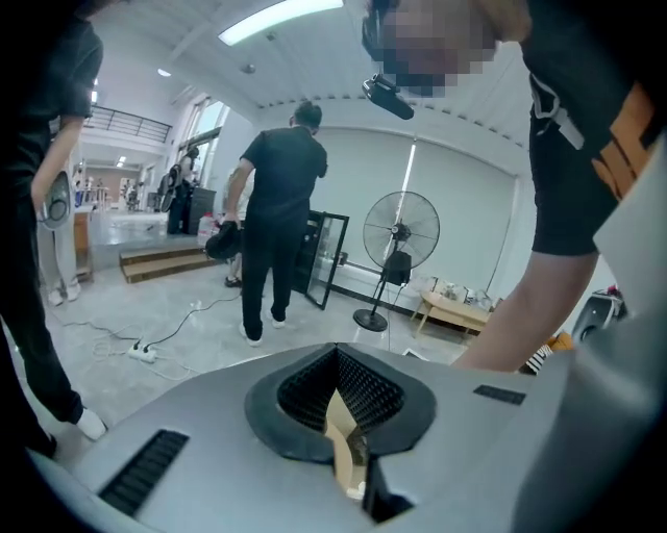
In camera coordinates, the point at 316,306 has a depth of 70.4 inches.
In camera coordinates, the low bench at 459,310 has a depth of 52.8 inches.
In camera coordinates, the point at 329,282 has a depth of 64.9 inches.
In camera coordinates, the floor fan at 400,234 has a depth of 58.2 inches.
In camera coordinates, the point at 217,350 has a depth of 32.9 inches.
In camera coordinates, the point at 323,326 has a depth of 57.3 inches.
